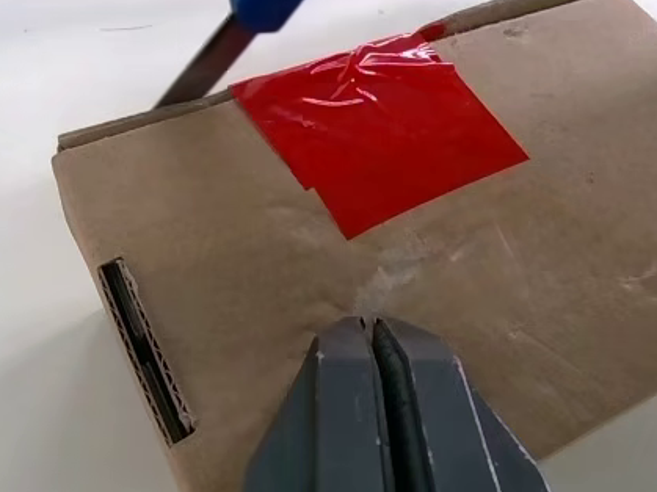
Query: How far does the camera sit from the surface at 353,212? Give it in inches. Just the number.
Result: 4.7
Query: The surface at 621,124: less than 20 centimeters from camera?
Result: yes
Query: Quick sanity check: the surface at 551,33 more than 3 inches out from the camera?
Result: yes
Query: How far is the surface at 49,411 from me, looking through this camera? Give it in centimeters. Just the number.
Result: 14.8
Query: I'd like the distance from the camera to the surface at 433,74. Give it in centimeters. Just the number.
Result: 14.5
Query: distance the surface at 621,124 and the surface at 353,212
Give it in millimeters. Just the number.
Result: 67
